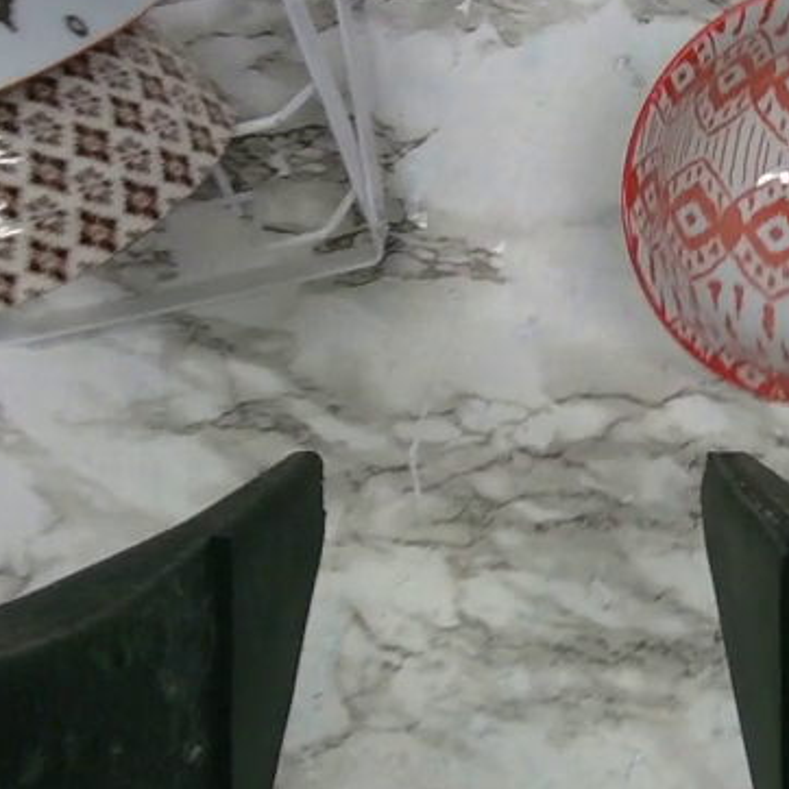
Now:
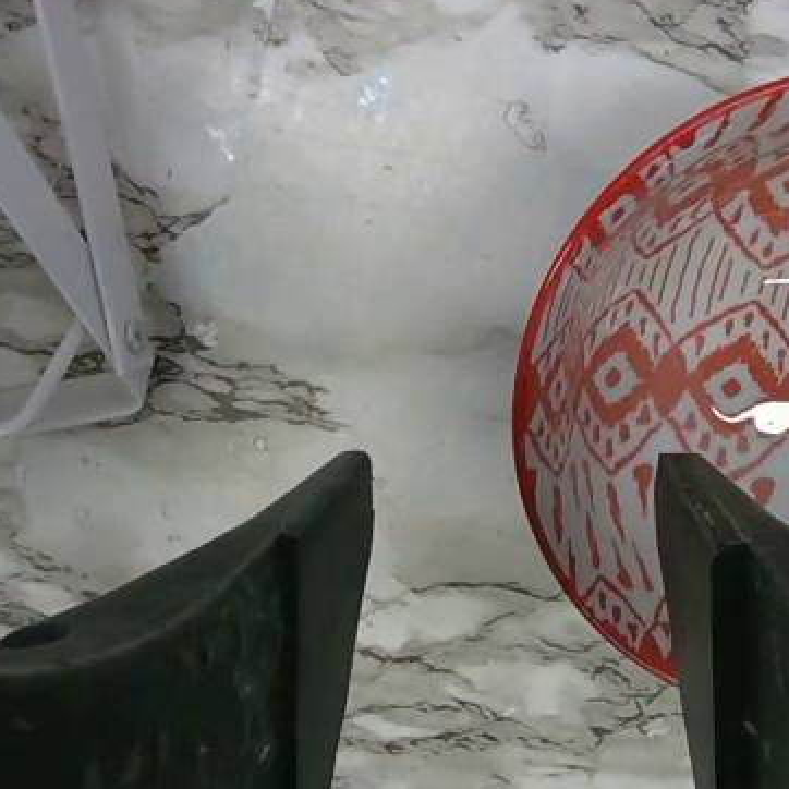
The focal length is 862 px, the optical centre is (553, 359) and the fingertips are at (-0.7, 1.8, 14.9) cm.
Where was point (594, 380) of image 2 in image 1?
[677, 216]
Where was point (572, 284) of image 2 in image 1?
[654, 133]
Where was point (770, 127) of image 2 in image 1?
[774, 24]
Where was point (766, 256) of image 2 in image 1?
out of view
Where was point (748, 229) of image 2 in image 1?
[778, 119]
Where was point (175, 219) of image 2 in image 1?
[404, 143]
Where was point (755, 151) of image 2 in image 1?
[771, 50]
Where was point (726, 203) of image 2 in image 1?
[760, 97]
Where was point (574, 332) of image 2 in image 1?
[660, 177]
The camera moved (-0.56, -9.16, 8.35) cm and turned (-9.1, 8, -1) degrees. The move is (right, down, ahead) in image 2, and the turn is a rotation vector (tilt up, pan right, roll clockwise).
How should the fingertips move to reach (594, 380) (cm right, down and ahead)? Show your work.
Same point in image 1: (677, 216)
Lens distortion: small
Without the rotation = (677, 216) rotated by (9.1, -8, 1) degrees = (562, 74)
Disparity in y = 74 − 380 = -306 px
Pixels from centre = 74 − 359 = -285 px
Depth = (focal length × move down − pixels from centre × move ahead) ÷ disparity = (862 × (-9.16) − (-285) × 8.35) ÷ (-306) = (-7895.92 − (-2379.75)) ÷ (-306) = -5516.17 ÷ (-306) = 18.0 cm
Right of the camera = (x − centre x) × depth ÷ focal length = (594 − 553) × 18.0 ÷ 862 = 0.9 cm
Down from the camera = (y − centre y) × depth ÷ focal length = (380 − 359) × 18.0 ÷ 862 = 0.4 cm
From the fingertips = (right, down, depth) − fingertips = (0.9, 0.4, 18.0) − (-0.7, 1.8, 14.9) = (1.6, -1.4, 3.1) cm
Would closing now pinch that exact spot? no
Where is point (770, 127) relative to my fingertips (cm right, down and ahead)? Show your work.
Same point in image 1: (774, 24)
Lens distortion: small
Without the rotation = (774, 24) rotated by (9.1, -8, 1) degrees = (669, -130)
Disparity in y = -130 − 127 = -257 px
Pixels from centre = -130 − 359 = -489 px
Depth = (focal length × move down − pixels from centre × move ahead) ÷ disparity = (862 × (-9.16) − (-489) × 8.35) ÷ (-257) = (-7895.92 − (-4083.15)) ÷ (-257) = -3812.77 ÷ (-257) = 14.8 cm
Right of the camera = (x − centre x) × depth ÷ focal length = (770 − 553) × 14.8 ÷ 862 = 3.7 cm
Down from the camera = (y − centre y) × depth ÷ focal length = (127 − 359) × 14.8 ÷ 862 = -4.0 cm
From the fingertips = (right, down, depth) − fingertips = (3.7, -4.0, 14.8) − (-0.7, 1.8, 14.9) = (4.4, -5.8, -0.1) cm
Would closing now pinch that exact spot? no
